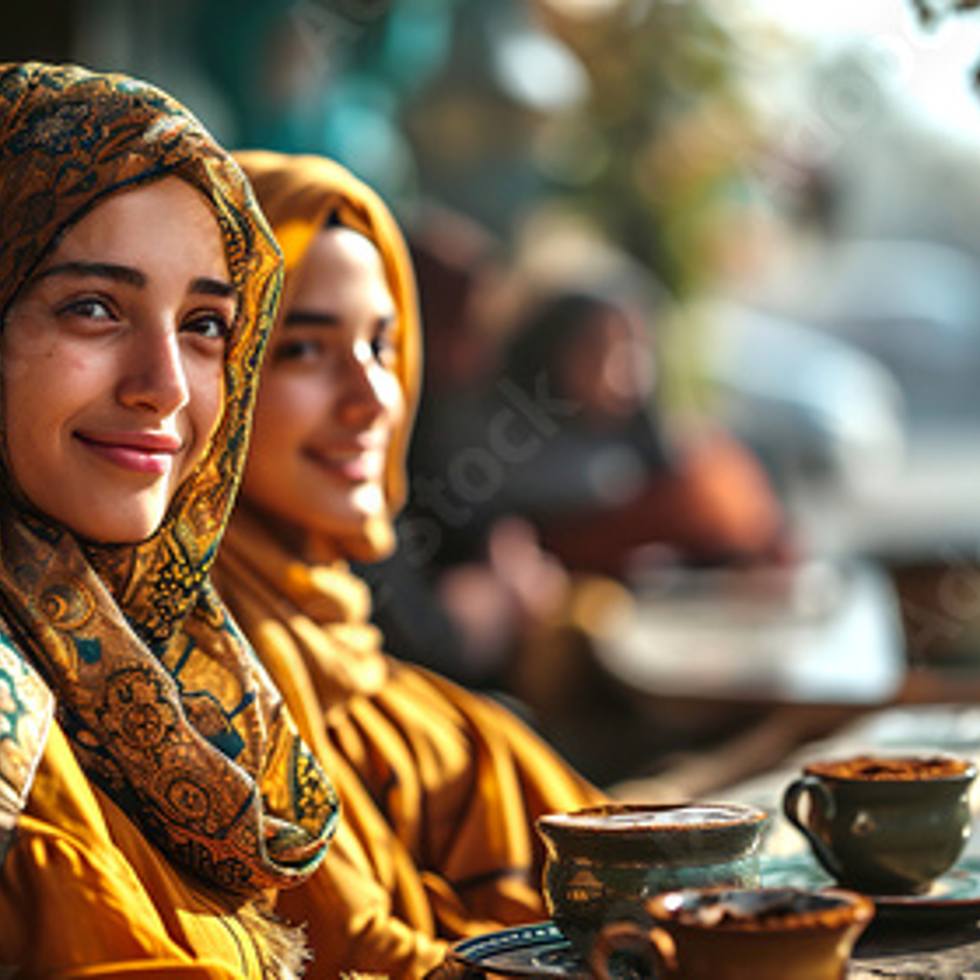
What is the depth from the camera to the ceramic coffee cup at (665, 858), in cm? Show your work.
Edge pixels: (542, 888), (760, 849)
Actual size across the view ≈ 20.1 cm
Apparent size = √((760 - 542)² + (888 - 849)²) = 221 px
Focal length ≈ 1860 px
Distance from the camera = focal length · actual size / apparent size = 1860 · 20.1 / 221 = 169.2 cm
